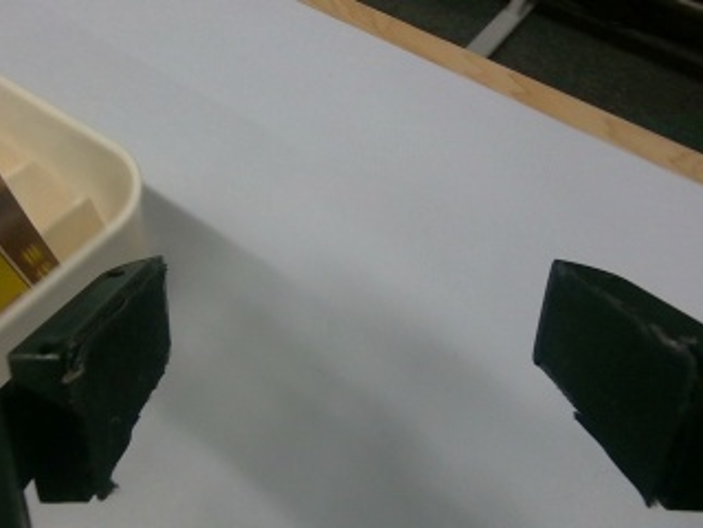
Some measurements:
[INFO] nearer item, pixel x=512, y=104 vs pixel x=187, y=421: pixel x=187, y=421
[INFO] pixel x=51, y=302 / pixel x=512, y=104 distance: 12 inches
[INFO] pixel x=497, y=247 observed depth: 11 inches
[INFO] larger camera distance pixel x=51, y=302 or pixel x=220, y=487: pixel x=220, y=487
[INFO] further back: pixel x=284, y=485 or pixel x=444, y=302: pixel x=444, y=302
